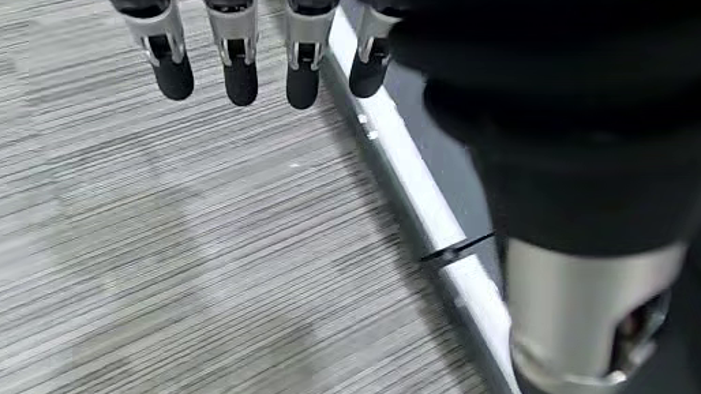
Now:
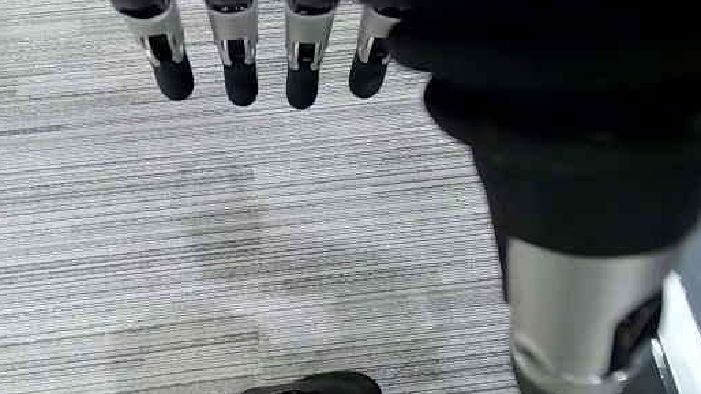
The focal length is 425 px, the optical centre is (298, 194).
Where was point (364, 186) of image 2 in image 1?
[223, 267]
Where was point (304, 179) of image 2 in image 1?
[157, 279]
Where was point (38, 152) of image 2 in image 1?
out of view
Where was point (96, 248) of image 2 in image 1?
out of view
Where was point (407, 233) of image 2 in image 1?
[275, 304]
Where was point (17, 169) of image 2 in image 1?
out of view
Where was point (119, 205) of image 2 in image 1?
out of view
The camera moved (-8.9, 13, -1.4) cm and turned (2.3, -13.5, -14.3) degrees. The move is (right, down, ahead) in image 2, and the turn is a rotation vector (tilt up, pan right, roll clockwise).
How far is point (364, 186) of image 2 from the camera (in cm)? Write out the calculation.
Same point in image 1: (223, 267)
Lens distortion: small
With the camera's turn undone = (223, 267) rotated by (-2.3, 13.5, 14.3) degrees = (305, 275)
Shift in y = 275 - 186 = 89 px
Pixels from centre = 275 - 194 = 81 px
Depth = (focal length * move down - pixels from centre * move ahead) / shift = (425 * 13 - 81 * (-1.4)) / 89 = (5525 - (-113.4)) / 89 = 5638.4 / 89 = 63.4 cm
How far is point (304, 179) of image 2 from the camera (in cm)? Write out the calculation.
Same point in image 1: (157, 279)
Lens distortion: small
With the camera's turn undone = (157, 279) rotated by (-2.3, 13.5, 14.3) degrees = (243, 268)
Shift in y = 268 - 179 = 89 px
Pixels from centre = 268 - 194 = 74 px
Depth = (focal length * move down - pixels from centre * move ahead) / shift = (425 * 13 - 74 * (-1.4)) / 89 = (5525 - (-103.6)) / 89 = 5628.6 / 89 = 63.2 cm
